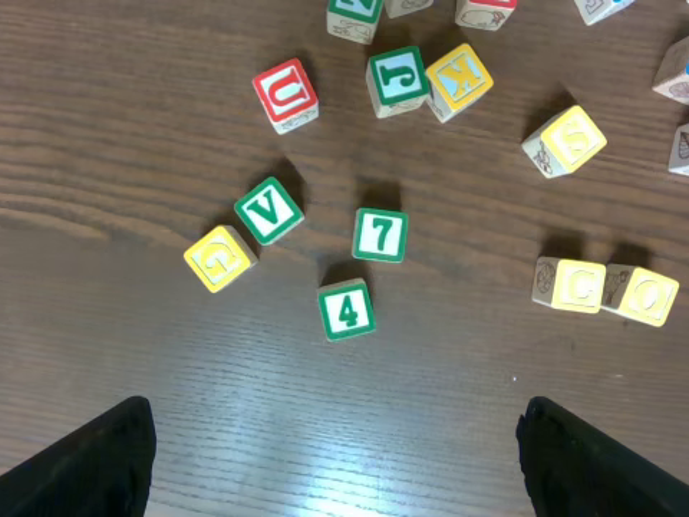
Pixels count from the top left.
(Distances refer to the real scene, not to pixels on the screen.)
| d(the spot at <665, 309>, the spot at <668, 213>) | 7.0 cm |
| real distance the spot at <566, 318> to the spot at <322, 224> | 17.4 cm |
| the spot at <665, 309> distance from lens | 28.5 cm |
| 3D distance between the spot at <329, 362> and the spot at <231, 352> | 6.5 cm |
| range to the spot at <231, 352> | 30.9 cm |
